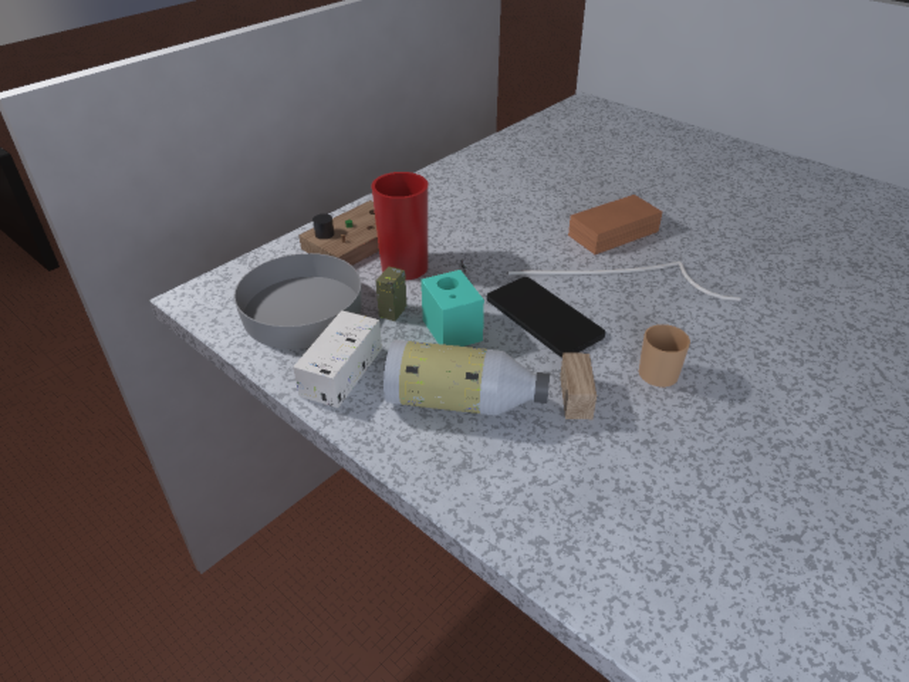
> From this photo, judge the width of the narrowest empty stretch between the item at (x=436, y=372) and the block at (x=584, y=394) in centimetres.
1.6cm
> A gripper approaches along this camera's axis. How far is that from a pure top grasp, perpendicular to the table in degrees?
50 deg
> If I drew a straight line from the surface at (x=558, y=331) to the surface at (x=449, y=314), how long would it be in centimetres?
13.1cm
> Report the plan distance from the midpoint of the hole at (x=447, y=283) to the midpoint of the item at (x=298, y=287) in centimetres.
17.6cm
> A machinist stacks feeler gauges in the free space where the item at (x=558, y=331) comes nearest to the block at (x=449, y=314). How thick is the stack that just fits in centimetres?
3.6cm
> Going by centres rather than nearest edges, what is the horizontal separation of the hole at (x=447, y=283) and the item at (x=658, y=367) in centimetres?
24.0cm
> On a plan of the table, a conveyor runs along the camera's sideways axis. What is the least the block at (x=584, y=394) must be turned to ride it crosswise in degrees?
2 deg
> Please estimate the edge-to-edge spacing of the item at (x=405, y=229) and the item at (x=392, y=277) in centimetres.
4.6cm
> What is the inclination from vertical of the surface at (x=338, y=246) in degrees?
87 deg
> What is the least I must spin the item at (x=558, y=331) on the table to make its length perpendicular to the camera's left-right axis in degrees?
36 deg
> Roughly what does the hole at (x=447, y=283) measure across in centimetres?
2.4cm
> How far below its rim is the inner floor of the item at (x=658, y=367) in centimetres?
4.3cm
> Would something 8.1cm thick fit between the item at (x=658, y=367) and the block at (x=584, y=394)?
nope
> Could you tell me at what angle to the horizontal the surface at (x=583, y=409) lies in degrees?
90 deg
